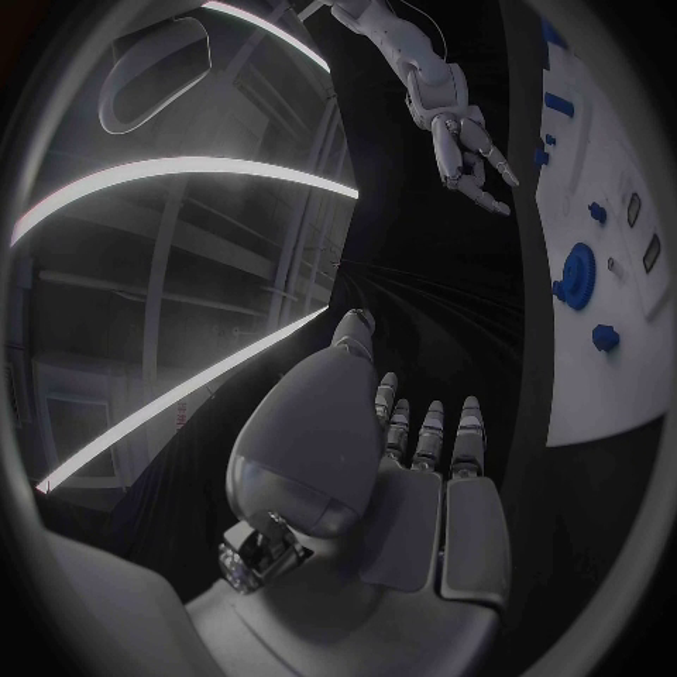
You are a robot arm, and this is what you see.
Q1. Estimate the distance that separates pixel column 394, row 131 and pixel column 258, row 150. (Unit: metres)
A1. 1.83 metres

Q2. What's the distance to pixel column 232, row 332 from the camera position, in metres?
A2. 2.35 metres

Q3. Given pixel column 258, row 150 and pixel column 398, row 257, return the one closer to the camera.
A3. Pixel column 398, row 257

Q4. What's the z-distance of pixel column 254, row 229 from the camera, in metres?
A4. 2.23 metres

